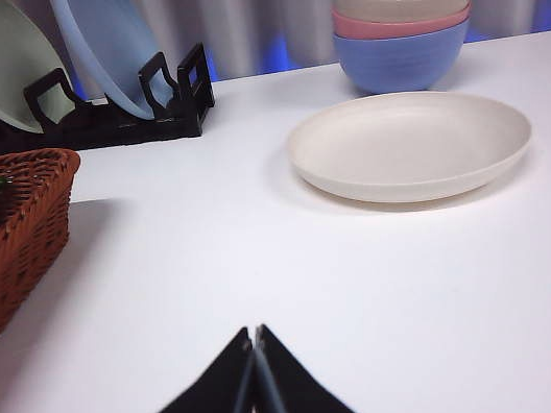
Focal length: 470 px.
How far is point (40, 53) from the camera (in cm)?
65.0
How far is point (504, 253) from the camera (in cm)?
29.8
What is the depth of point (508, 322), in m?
0.25
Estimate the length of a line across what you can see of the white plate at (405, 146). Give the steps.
Real size ~ 19.1 cm
Edge pixels: (287, 147), (526, 147)
Size in pixels = 526 - 287 = 239 px
